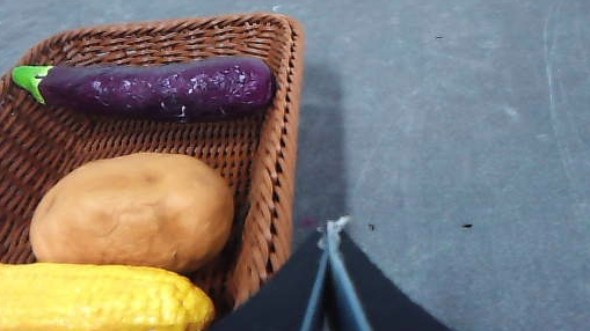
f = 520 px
**Question:** Please estimate the real-world length of the tan potato located at <152, 210>, taking its longest visible dimension. Roughly is fine.
**Answer:** It's about 3 inches long.

